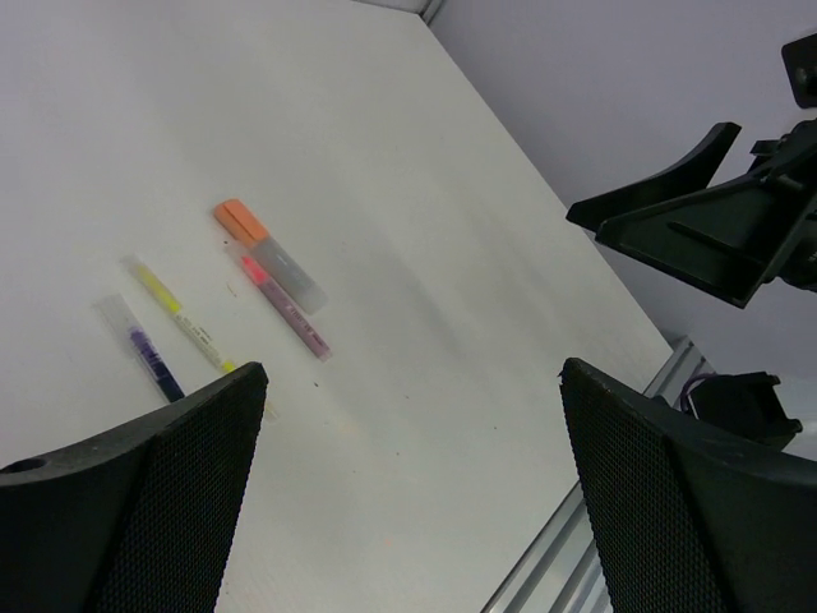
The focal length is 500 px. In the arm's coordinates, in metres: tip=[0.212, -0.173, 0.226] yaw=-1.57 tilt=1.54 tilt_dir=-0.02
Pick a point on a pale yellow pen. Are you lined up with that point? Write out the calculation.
Pale yellow pen: at (137, 267)
Where the gripper would land if lowered vertically: (218, 531)
Error right in the picture: about -0.097 m
Error up in the picture: about 0.161 m
Picture right, in the arm's axes = (cos(yaw), sin(yaw)) = (cos(-1.57), sin(-1.57)) = (0.001, -1.000)
Picture up, in the arm's axes = (-sin(yaw), cos(yaw)) = (1.000, 0.001)
Move = error right * picture right + error up * picture up = -0.097 * (0.001, -1.000) + 0.161 * (1.000, 0.001) = (0.161, 0.097) m
Goal = tip + move = (0.212, -0.173) + (0.161, 0.097) = (0.373, -0.076) m
Distance to move = sqrt(0.161^2 + 0.097^2) = 0.188 m
Lined up (within 0.02 m)? 0.188 >= 0.02, so no
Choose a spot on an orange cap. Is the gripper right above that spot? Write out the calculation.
Orange cap: at (234, 216)
Where the gripper would land if lowered vertically: (218, 531)
Error right in the picture: about -0.047 m (as if seen from straight overhead; perspective puts the point's pixel right of the landing spot)
Error up in the picture: about 0.228 m
Picture right, in the arm's axes = (cos(yaw), sin(yaw)) = (cos(-1.57), sin(-1.57)) = (0.001, -1.000)
Picture up, in the arm's axes = (-sin(yaw), cos(yaw)) = (1.000, 0.001)
Move = error right * picture right + error up * picture up = -0.047 * (0.001, -1.000) + 0.228 * (1.000, 0.001) = (0.228, 0.047) m
Goal = tip + move = (0.212, -0.173) + (0.228, 0.047) = (0.440, -0.126) m
Distance to move = sqrt(0.228^2 + 0.047^2) = 0.233 m
Lined up (within 0.02 m)? 0.233 >= 0.02, so no
